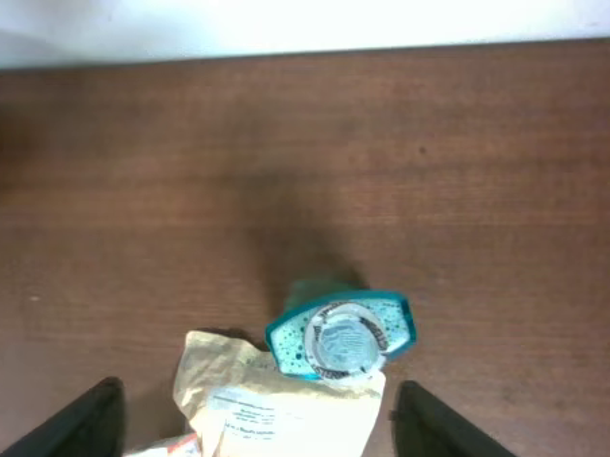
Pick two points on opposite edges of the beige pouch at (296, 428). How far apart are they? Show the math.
Actual size ≈ 14.0 cm
Edges: (175, 399), (365, 445)
Size in the image = √((365 − 175)² + (445 − 399)²) = 195 px
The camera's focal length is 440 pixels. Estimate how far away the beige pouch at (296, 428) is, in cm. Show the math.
Distance = focal length × actual size / size in the image = 440 × 14.0 / 195 = 31.6 cm
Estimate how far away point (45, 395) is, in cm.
35.6
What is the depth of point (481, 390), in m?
0.314
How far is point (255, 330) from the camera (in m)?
0.341
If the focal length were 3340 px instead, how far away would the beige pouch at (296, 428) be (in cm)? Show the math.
Distance = focal length × actual size / size in the image = 3340 × 14.0 / 195 = 239.8 cm
